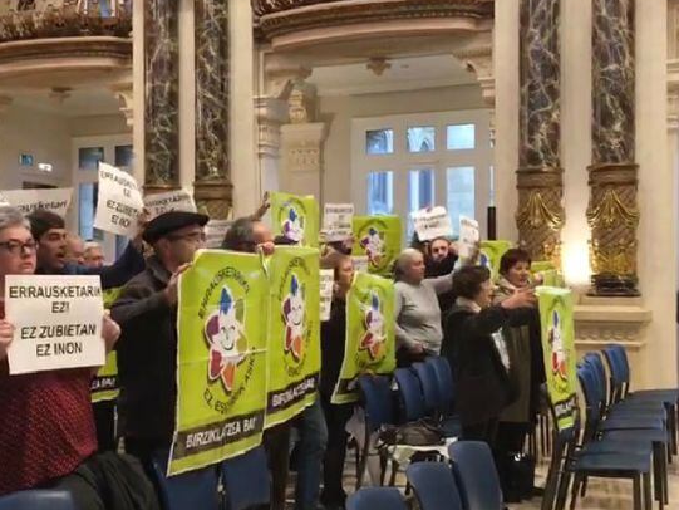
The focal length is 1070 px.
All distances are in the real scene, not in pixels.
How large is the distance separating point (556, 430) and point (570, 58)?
5.97m

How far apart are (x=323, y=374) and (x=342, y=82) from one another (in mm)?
10114

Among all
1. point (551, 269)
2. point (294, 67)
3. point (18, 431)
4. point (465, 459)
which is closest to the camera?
point (18, 431)

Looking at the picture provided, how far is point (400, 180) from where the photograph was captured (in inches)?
649

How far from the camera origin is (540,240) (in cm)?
1092

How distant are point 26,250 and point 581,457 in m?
3.85

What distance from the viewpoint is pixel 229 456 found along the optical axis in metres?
4.02

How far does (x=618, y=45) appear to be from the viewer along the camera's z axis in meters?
10.7

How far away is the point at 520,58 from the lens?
11169 millimetres

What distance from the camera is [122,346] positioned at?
13.2 feet

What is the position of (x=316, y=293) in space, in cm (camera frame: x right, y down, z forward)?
(-11, 19, 532)

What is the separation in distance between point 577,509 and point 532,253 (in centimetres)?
425

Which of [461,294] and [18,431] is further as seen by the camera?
[461,294]

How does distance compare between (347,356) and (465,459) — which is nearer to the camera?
(465,459)

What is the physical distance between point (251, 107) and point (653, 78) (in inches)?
180

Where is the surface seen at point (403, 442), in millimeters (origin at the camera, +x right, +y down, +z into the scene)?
(368, 1081, 6209)

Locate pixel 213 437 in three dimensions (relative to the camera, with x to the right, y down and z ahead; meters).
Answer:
(-0.46, 0.67, 3.93)

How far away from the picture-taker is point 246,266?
421cm

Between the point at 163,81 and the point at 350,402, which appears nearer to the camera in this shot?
the point at 350,402

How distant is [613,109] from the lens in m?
10.7

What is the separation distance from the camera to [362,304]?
645 cm

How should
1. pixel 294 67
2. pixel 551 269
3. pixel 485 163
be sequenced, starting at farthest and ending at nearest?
pixel 485 163 → pixel 294 67 → pixel 551 269

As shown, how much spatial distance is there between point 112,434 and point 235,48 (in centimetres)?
776
